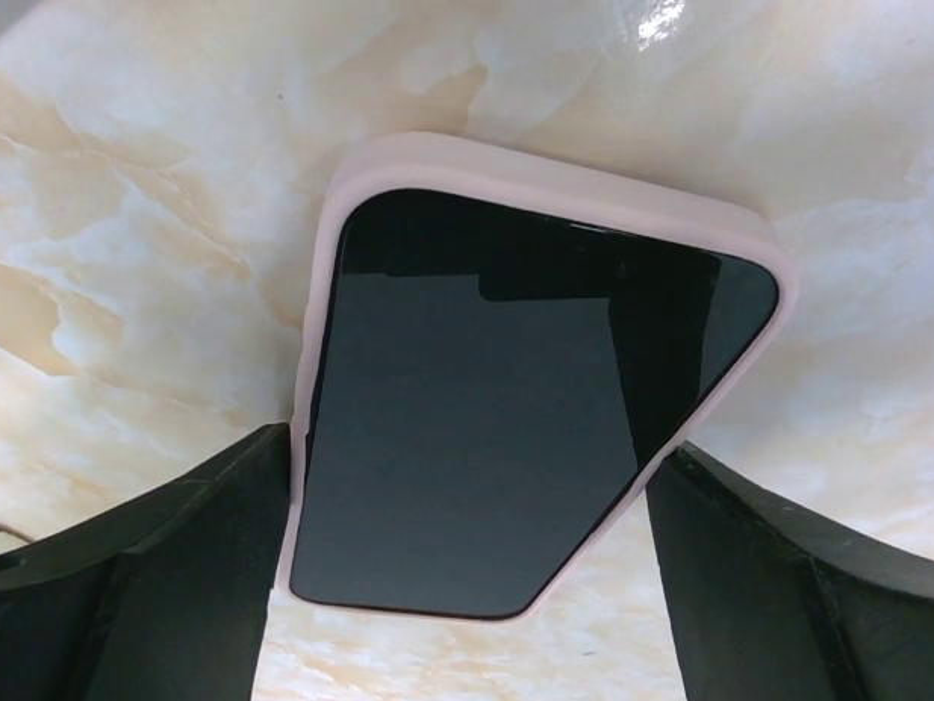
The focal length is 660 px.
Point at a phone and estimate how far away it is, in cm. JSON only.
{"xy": [551, 299], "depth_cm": 10.4}
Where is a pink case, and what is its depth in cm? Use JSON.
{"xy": [417, 159], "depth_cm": 9.0}
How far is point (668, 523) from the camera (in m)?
0.131
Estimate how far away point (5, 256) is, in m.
0.120
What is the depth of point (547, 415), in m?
0.126
